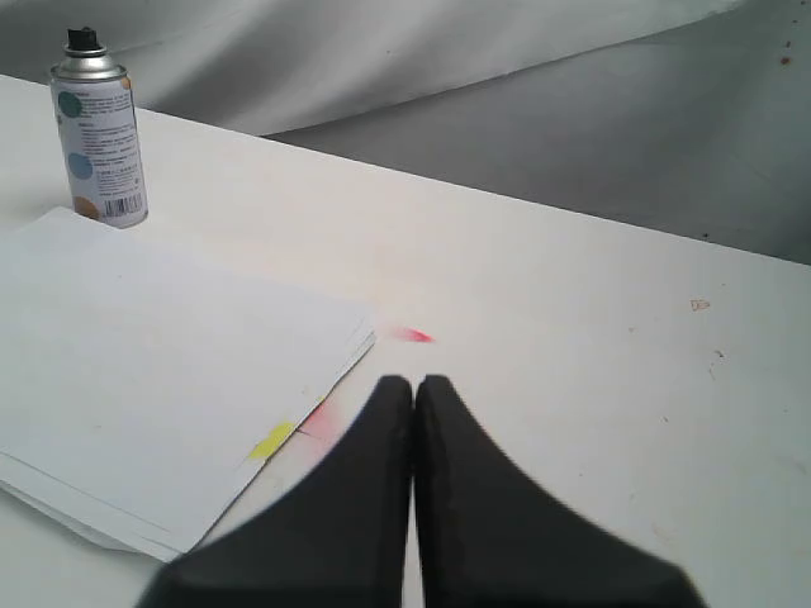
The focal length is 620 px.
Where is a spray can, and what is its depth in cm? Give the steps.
Position in the image: (100, 132)
Opposite edges: (81, 30), (114, 226)
Size in the image = √((114 − 81)² + (226 − 30)²) = 199 px
Physical size ≈ 17.1 cm
Depth = focal length × physical size / size in the image = 620 × 17.1 / 199 = 53.3 cm
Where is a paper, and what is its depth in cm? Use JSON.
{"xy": [153, 381], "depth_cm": 39.9}
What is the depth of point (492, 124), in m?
0.949
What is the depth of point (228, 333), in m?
0.450
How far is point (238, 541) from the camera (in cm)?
6.2
